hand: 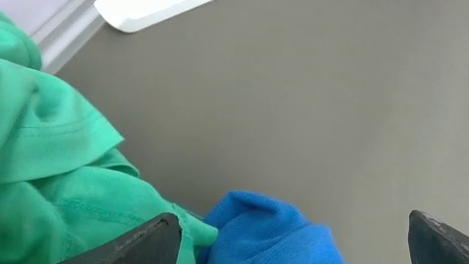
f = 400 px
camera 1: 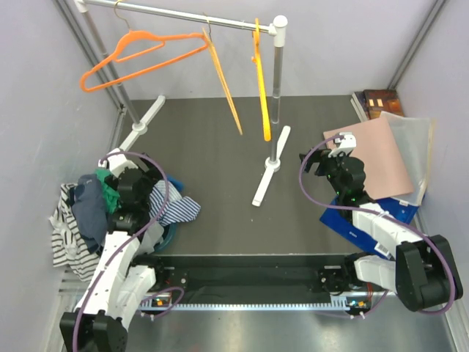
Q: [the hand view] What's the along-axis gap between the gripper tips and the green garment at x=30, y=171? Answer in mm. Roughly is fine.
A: 17 mm.
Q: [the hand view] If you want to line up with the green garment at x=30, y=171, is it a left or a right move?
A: Left.
